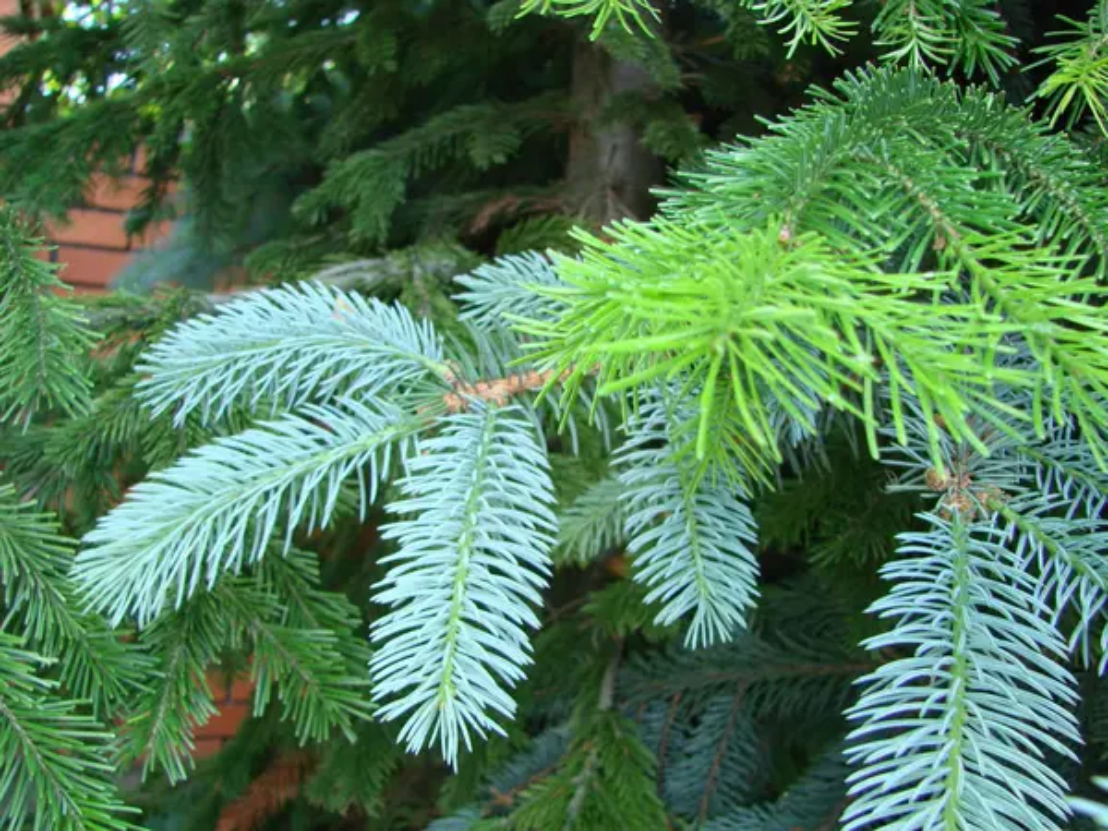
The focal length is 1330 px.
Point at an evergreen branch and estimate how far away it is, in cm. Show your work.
Location: (772, 331)
Endpoints: (547, 290), (1027, 375)
Size in pixels = sqrt((1027 - 547)^2 + (375 - 290)^2) = 487 px
Physical size ≈ 13.0 cm
Depth = focal length * physical size / size in pixels = 1330 * 13.0 / 487 = 35.5 cm
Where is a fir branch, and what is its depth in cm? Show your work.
Location: (464, 580)
Endpoints: (431, 743), (493, 407)
Size in pixels = sqrt((493 - 431)^2 + (743 - 407)^2) = 342 px
Physical size ≈ 11.3 cm
Depth = focal length * physical size / size in pixels = 1330 * 11.3 / 342 = 43.9 cm
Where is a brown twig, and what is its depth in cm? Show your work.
Location: (499, 388)
Endpoints: (444, 399), (575, 370)
Size in pixels = sqrt((575 - 444)^2 + (399 - 370)^2) = 134 px
Physical size ≈ 5.0 cm
Depth = focal length * physical size / size in pixels = 1330 * 5.0 / 134 = 49.6 cm
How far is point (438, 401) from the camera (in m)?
0.50
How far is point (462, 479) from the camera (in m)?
0.46
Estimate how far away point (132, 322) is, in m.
0.66
